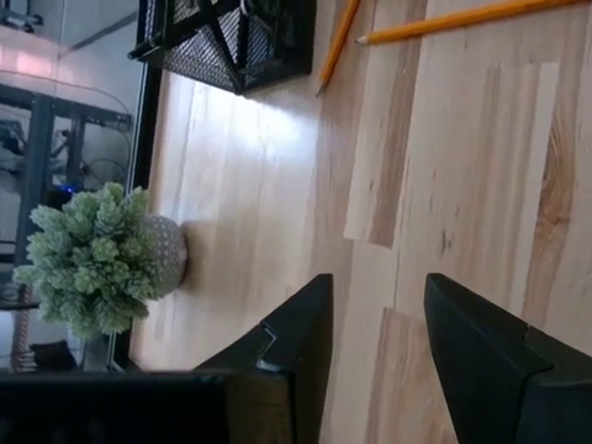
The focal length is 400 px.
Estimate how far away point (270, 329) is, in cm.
7.2
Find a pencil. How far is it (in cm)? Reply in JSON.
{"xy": [410, 28], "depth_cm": 25.8}
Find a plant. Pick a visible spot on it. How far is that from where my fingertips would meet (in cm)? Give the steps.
Where the fingertips would meet: pixel (387, 295), depth ≈ 11.0 cm
Plant: pixel (89, 275), depth ≈ 34.8 cm
Ahead = object depth - fingertip depth = 34.8 - 11.0 = 23.8 cm
Right of the fingertips ≈ -24.0 cm
Down from the fingertips ≈ 2.5 cm
Straight-line distance = sqrt(ahead^2 + right^2 + down^2) = sqrt(23.8^2 + (-24.0)^2 + 2.5^2) = 33.9 cm
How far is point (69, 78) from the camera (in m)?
3.80
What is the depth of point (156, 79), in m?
0.52
